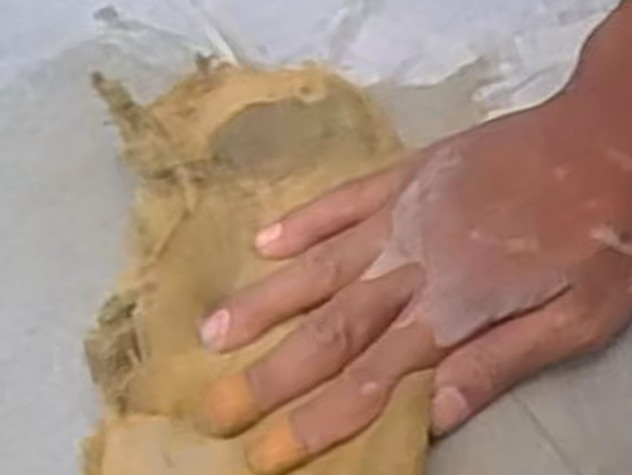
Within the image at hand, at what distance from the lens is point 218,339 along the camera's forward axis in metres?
0.427

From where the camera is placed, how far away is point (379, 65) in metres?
0.498

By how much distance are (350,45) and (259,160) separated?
7.5 cm

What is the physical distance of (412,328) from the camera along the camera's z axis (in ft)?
1.306

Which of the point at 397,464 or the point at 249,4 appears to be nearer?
the point at 397,464

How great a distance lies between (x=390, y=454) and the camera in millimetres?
380

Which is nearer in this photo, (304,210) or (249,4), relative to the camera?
(304,210)

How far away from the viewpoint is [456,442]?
1.312 ft

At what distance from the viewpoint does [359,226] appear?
430 mm

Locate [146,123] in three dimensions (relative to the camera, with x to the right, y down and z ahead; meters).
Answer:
(-0.062, -0.042, 0.455)

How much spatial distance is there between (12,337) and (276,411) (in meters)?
0.109

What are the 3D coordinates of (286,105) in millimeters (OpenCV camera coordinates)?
(-11, -51, 473)

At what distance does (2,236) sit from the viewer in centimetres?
47.6

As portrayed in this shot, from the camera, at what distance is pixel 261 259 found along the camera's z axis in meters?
0.444

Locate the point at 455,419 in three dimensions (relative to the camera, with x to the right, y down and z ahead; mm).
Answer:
(47, 61, 399)

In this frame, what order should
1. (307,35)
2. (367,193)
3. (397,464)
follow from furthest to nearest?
1. (307,35)
2. (367,193)
3. (397,464)

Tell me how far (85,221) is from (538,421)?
0.192 meters

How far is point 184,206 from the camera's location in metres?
0.442

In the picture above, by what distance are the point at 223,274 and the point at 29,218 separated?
94 mm

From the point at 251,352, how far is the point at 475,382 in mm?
81

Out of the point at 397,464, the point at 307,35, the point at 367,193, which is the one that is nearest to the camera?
the point at 397,464

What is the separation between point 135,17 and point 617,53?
221mm
